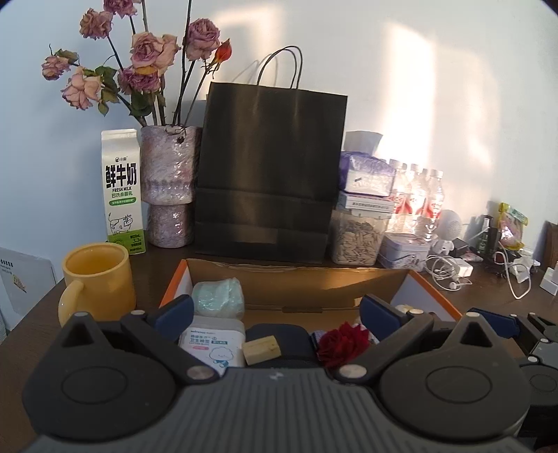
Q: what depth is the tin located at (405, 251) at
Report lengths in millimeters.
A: It's 491 mm away.
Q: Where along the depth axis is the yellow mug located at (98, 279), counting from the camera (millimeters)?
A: Its depth is about 237 mm.
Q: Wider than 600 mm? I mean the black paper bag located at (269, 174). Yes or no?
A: no
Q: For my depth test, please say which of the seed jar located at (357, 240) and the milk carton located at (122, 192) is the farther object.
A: The seed jar, by depth.
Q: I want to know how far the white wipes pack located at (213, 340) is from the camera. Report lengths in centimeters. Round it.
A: Maybe 22 cm.
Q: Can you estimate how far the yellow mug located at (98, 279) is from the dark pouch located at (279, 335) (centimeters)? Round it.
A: Around 21 cm.
